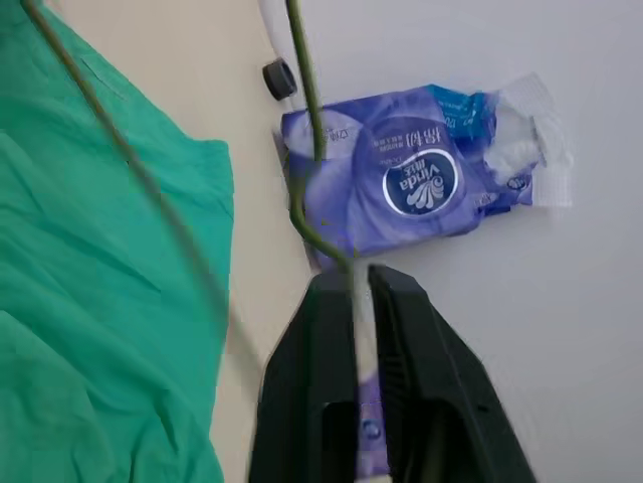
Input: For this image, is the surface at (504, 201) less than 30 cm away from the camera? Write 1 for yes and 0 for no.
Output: 0
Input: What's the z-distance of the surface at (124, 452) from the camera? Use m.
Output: Roughly 0.205 m.
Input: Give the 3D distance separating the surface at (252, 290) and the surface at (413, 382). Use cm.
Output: Roughly 36.0 cm.
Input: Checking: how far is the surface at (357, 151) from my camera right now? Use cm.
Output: Roughly 59.8 cm.
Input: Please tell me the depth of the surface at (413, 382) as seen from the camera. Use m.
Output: Roughly 0.062 m.
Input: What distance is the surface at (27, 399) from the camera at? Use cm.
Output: Roughly 17.1 cm.
